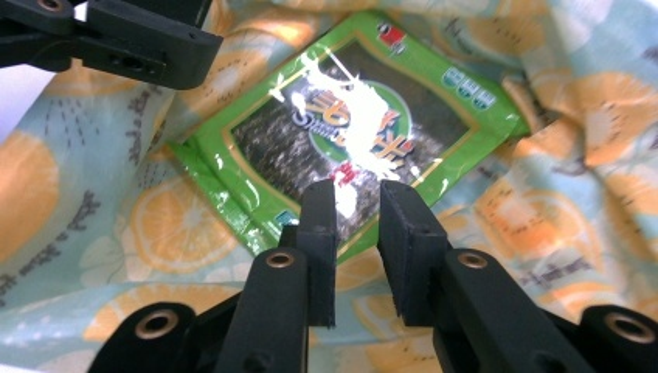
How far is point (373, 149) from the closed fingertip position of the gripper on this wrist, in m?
0.055

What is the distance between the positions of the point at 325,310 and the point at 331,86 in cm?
12.6

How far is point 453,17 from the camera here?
159 millimetres

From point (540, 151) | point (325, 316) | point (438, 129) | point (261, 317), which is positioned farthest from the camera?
point (438, 129)

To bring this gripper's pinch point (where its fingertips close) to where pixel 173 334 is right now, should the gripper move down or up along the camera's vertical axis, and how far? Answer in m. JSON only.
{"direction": "down", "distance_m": 0.017}

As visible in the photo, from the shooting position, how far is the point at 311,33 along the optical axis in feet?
0.611

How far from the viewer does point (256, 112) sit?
0.169m

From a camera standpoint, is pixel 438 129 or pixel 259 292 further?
pixel 438 129

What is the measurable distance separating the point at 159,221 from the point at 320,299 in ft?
0.393

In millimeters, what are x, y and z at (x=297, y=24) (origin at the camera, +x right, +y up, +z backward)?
(-17, 91, -187)

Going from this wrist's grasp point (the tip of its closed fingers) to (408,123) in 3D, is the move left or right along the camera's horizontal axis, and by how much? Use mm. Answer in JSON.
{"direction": "right", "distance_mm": 31}

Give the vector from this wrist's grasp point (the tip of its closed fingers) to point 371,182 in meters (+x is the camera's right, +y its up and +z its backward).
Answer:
(0.011, 0.010, -0.040)

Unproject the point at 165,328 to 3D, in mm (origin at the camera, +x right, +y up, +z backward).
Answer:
(-28, -25, -58)

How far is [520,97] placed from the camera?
0.523 feet

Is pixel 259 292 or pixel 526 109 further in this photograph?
pixel 526 109

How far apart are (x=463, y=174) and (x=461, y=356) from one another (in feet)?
0.329

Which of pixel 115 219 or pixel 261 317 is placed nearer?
pixel 261 317

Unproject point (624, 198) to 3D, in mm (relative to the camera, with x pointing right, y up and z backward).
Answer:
(108, -4, -121)

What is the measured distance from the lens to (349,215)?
5.76 inches

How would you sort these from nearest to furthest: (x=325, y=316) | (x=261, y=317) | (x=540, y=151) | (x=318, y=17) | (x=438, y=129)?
(x=261, y=317) < (x=325, y=316) < (x=540, y=151) < (x=438, y=129) < (x=318, y=17)

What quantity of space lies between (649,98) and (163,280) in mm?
209

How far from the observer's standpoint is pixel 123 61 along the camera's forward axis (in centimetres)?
10.7

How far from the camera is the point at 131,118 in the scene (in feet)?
0.469

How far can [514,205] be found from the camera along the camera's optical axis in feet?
0.450

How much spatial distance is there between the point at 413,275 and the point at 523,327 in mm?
25

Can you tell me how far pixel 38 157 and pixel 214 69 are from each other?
89 millimetres

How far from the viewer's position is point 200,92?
0.172 metres
